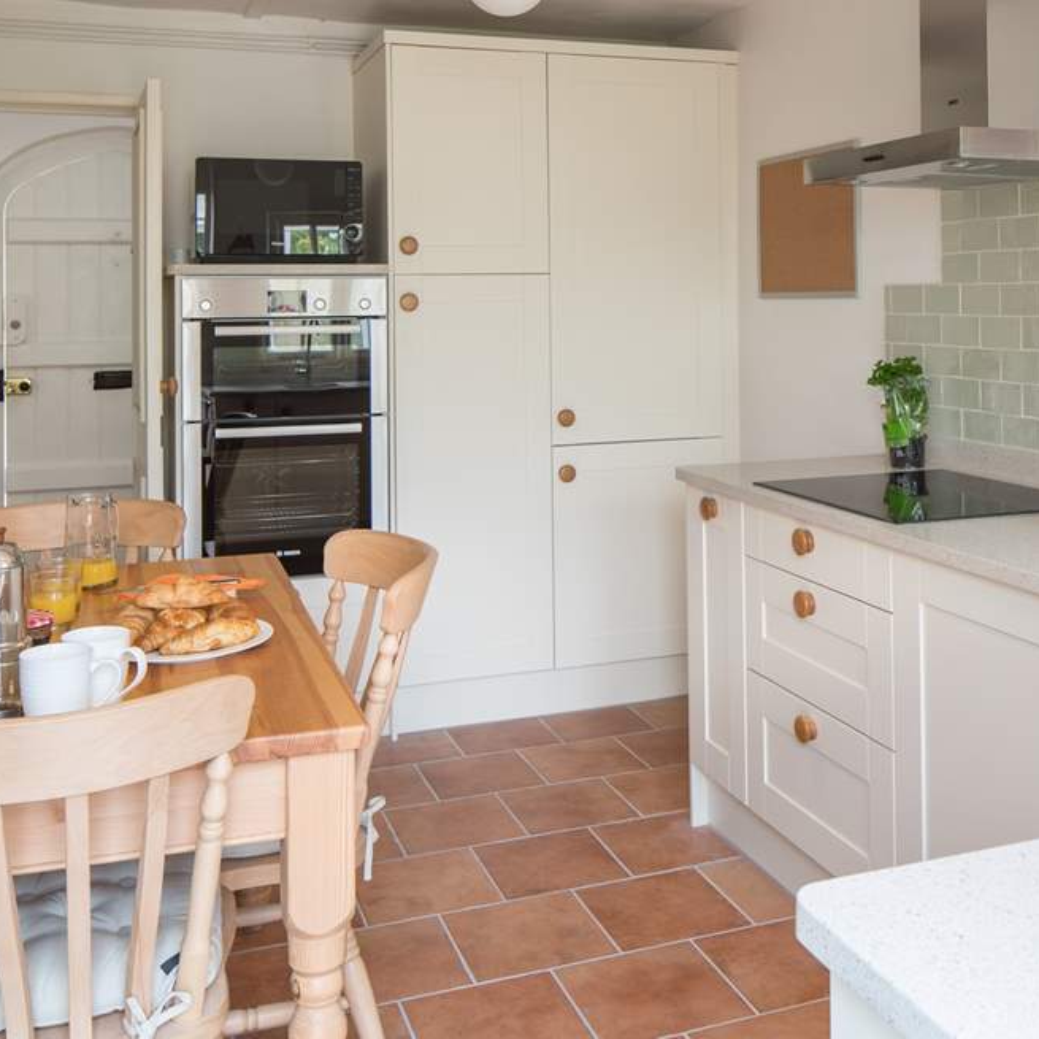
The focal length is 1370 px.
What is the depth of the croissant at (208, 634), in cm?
211.9
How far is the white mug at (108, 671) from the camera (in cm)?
189.6
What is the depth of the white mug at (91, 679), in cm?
166.7
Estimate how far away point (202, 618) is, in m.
2.191
